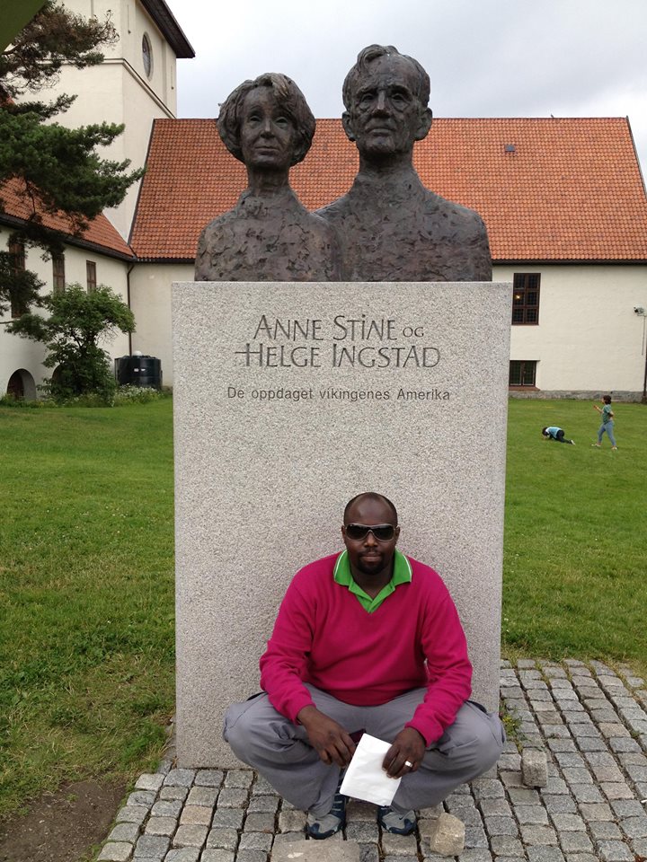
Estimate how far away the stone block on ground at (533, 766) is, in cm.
337.3
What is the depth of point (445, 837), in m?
2.924
